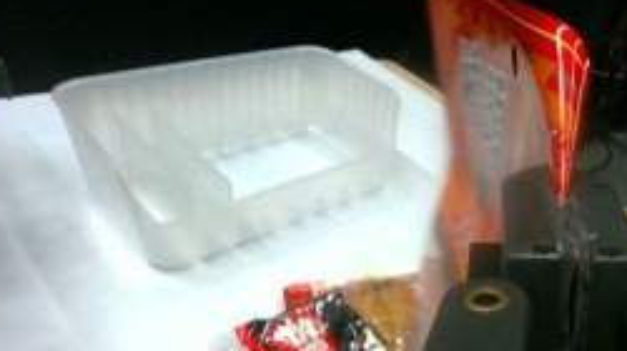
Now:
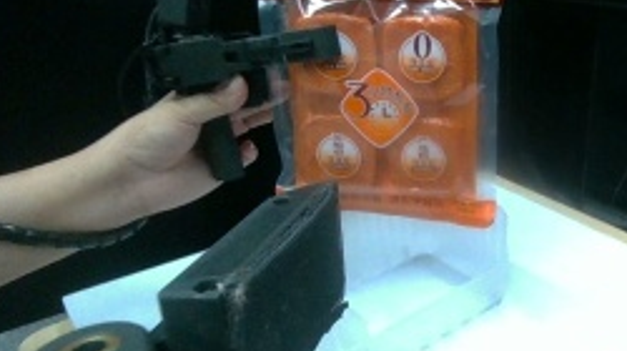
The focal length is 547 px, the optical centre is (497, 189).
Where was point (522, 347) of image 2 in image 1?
[398, 234]
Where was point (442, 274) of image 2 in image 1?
[323, 151]
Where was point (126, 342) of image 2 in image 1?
on the gripper
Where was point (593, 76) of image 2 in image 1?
out of view
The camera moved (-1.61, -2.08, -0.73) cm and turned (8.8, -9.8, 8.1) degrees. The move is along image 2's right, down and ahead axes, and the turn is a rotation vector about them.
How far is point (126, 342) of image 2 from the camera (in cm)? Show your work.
Same point in image 1: it moves with the camera, so can't triangulate
Depth by eye ≈ 6.3 cm
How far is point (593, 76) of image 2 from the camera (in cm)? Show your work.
Same point in image 1: out of view, so can't triangulate
Depth by eye ≈ 167.4 cm
